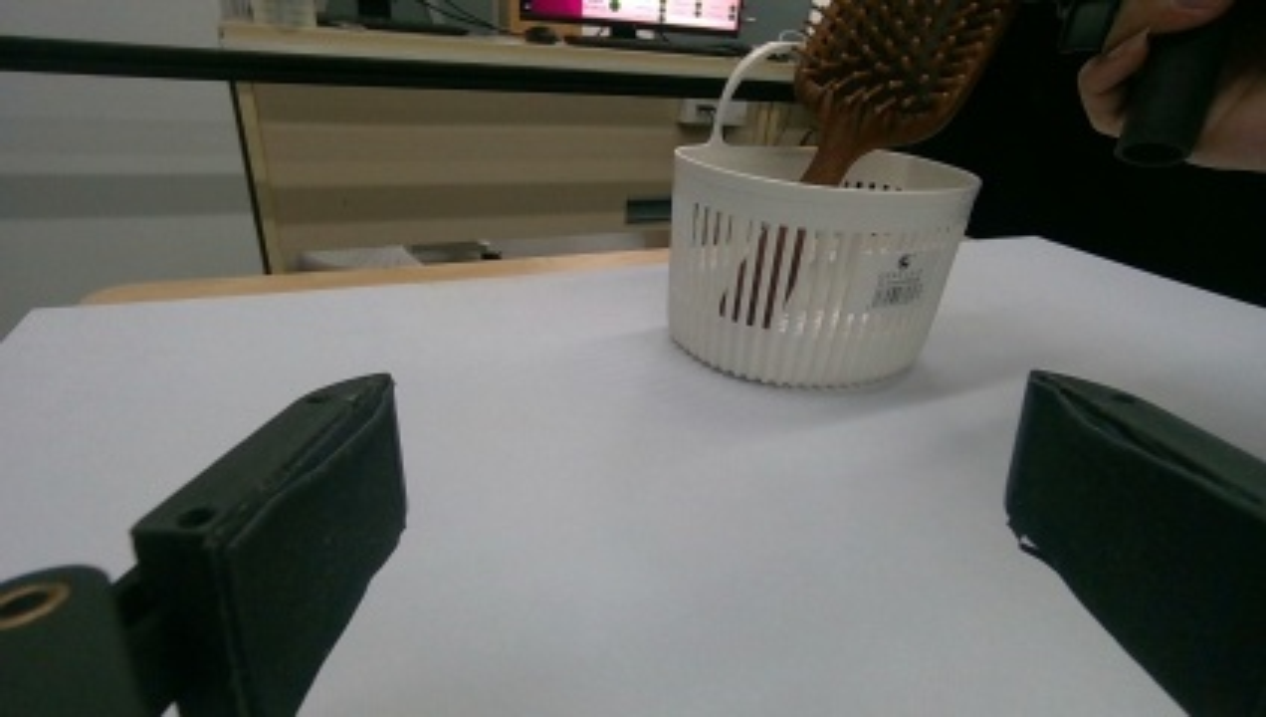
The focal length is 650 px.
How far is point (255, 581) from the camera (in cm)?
5.8
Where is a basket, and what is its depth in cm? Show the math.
Location: (810, 264)
Edges: (673, 242), (942, 286)
Size in the image = √((942 − 673)² + (286 − 242)²) = 273 px
True size ≈ 13.5 cm
Depth = focal length × true size / size in the image = 650 × 13.5 / 273 = 32.1 cm
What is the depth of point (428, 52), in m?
1.216
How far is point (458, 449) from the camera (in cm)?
26.1
